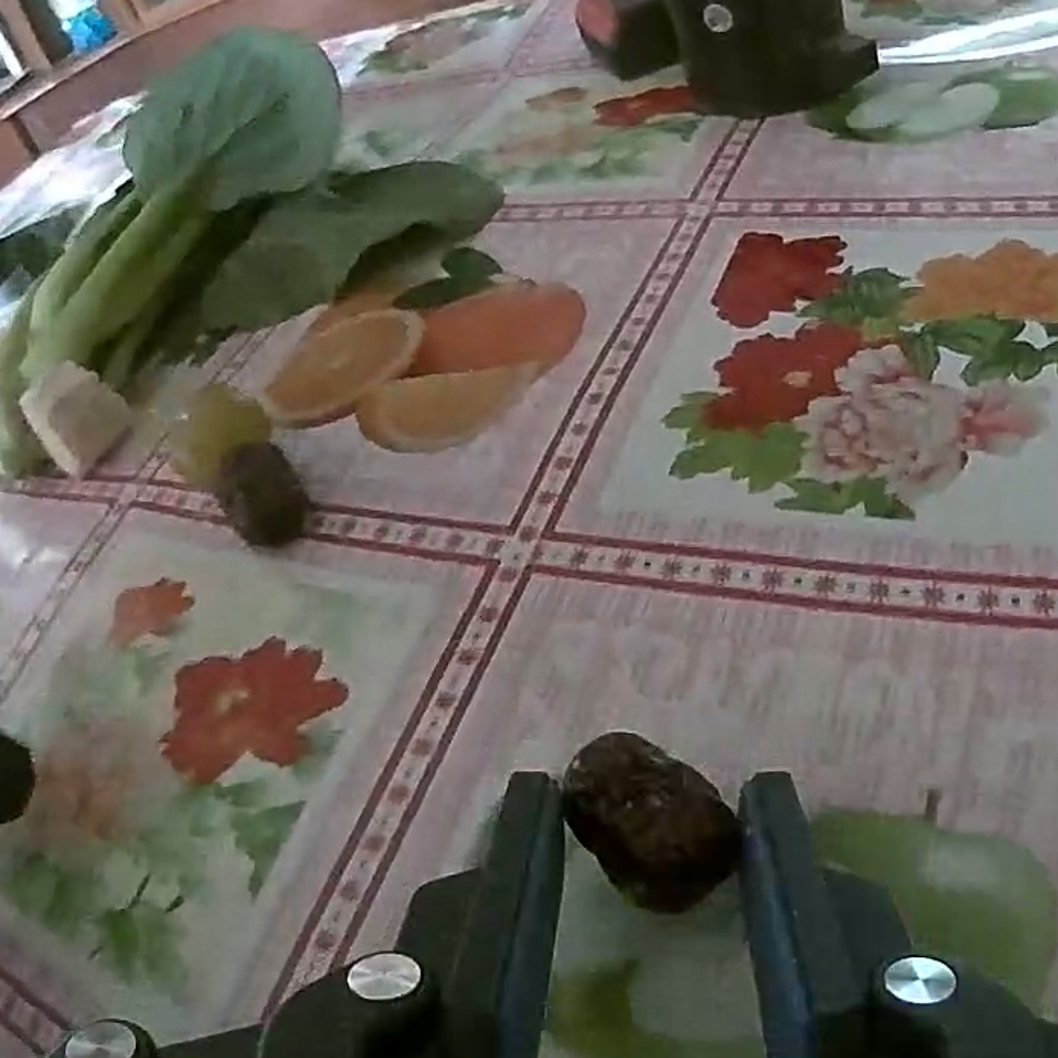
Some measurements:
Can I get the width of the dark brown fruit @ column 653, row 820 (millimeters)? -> roughly 18 mm
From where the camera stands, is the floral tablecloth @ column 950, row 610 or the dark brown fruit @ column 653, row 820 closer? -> the dark brown fruit
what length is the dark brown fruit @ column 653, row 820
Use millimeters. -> roughly 26 mm
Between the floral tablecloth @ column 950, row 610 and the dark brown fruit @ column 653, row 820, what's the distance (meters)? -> roughly 0.061 m
